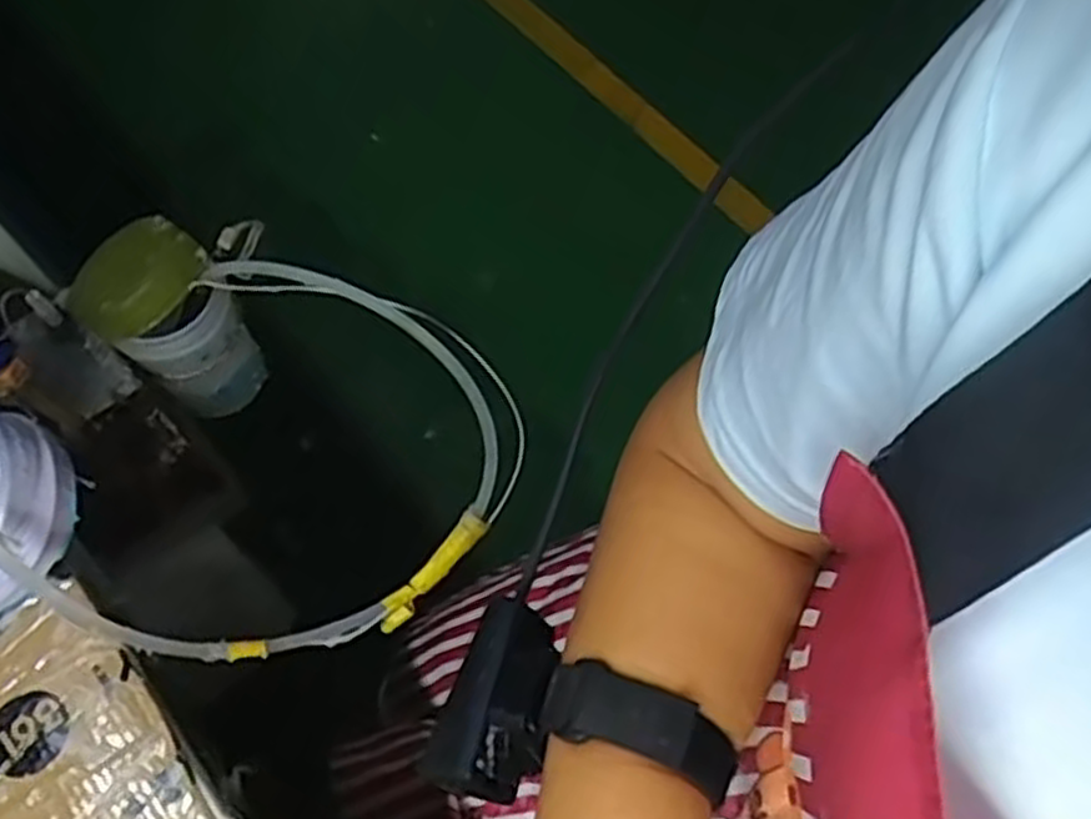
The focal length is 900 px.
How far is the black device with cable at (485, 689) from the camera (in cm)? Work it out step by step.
Edge pixels: (536, 611), (455, 795)
Actual size ≈ 7.4 cm
Size in pixels = √((536 − 455)² + (795 − 611)²) = 201 px
Depth = focal length × actual size / size in pixels = 900 × 7.4 / 201 = 33.1 cm
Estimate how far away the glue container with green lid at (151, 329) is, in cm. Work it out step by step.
Edge pixels: (94, 250), (266, 379)
Actual size ≈ 13.5 cm
Size in pixels = √((266 − 94)² + (379 − 250)²) = 215 px
Depth = focal length × actual size / size in pixels = 900 × 13.5 / 215 = 56.5 cm
